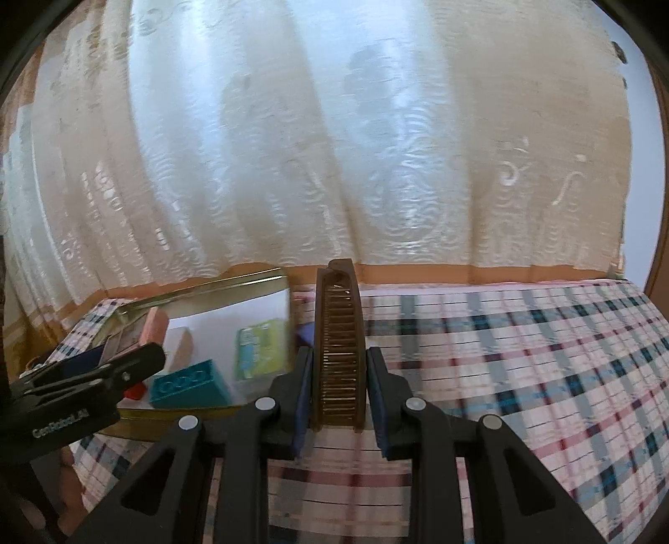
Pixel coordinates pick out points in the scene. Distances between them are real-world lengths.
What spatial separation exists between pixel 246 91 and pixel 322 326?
275 millimetres

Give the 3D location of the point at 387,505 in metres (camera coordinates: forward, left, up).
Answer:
(0.120, -0.032, -0.141)

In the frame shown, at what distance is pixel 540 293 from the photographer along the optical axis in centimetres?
27.2

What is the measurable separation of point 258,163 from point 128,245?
315mm

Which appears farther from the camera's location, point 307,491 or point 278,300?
point 278,300

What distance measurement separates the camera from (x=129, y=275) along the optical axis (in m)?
0.392

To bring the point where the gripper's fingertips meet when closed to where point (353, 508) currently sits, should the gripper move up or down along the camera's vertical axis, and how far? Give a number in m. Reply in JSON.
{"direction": "down", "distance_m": 0.106}

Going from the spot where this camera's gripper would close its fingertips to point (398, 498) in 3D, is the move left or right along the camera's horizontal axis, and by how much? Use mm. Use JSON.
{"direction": "right", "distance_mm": 39}

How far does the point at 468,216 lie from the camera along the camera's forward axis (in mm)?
271

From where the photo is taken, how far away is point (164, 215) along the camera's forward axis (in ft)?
0.984

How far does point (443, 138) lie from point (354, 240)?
16.4 centimetres

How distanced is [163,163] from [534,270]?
538 mm

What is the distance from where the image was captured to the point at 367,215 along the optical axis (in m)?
0.295

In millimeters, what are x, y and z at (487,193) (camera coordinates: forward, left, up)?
(254, -179, 113)

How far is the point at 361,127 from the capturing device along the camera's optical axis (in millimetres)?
233

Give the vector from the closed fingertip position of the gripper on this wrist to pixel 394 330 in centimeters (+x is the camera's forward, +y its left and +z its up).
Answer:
(14.0, -6.0, -0.9)

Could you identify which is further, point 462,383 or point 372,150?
point 372,150

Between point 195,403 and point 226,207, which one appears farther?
point 226,207

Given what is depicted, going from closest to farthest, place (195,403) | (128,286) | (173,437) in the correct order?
(173,437) < (195,403) < (128,286)

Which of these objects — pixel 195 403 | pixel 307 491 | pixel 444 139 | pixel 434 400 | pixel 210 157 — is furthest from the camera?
pixel 210 157

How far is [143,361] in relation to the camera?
4.57 inches

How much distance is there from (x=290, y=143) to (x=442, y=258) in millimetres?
228

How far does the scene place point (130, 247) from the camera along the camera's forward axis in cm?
35.8

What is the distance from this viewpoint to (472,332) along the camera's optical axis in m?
0.246

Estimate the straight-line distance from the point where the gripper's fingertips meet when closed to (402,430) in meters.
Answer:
0.062

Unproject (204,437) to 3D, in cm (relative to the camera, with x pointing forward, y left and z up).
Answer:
(6.3, 4.2, -4.7)

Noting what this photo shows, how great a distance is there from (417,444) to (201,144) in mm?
395
